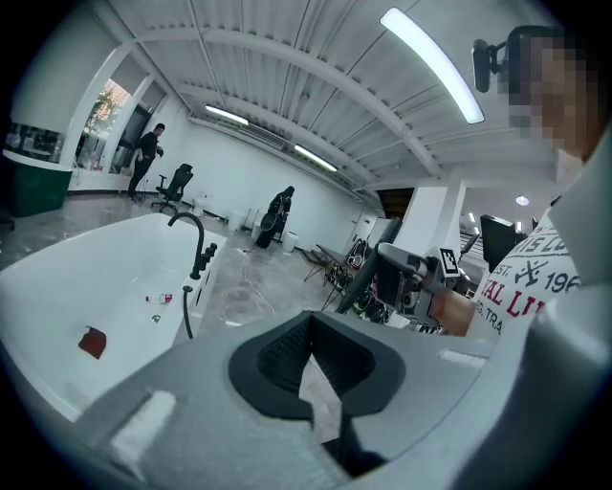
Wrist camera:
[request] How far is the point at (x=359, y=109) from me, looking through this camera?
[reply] Roughly 1.618m.
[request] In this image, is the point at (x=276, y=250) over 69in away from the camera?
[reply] yes
